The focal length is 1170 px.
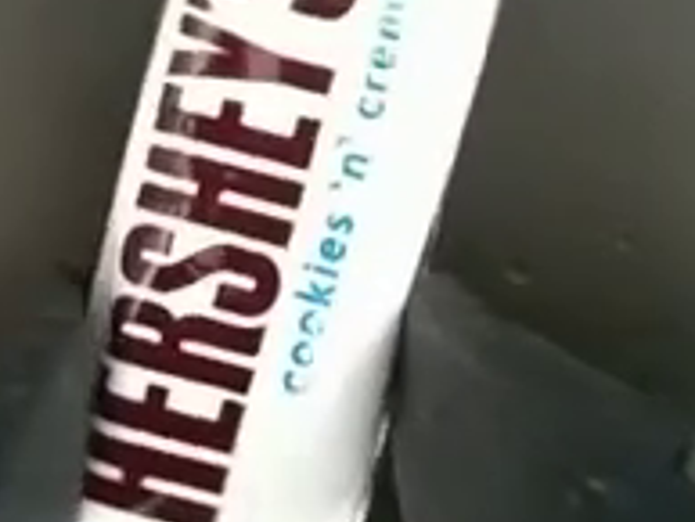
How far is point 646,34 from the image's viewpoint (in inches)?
4.26

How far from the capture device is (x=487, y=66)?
0.348ft

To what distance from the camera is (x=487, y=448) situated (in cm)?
8.2

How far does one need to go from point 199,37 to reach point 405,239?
0.88 inches

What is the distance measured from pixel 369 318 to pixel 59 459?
0.026m

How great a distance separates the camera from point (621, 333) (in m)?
0.112

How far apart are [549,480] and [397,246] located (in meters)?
0.026

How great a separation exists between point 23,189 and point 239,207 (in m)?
0.022

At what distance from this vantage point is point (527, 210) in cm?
10.9

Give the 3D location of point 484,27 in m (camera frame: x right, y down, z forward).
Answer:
(0.010, -0.018, 0.093)

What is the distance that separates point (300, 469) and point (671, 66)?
1.90 inches

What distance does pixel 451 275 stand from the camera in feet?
0.355

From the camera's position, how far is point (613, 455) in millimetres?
75

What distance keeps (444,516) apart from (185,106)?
3.6 cm

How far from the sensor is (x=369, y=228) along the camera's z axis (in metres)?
0.093

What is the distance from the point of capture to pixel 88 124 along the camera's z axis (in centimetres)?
10.0

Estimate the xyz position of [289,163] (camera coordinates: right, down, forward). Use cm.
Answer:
(-0.5, -0.8, 9.1)

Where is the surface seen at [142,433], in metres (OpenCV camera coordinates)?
(-0.016, 0.014, 0.093)
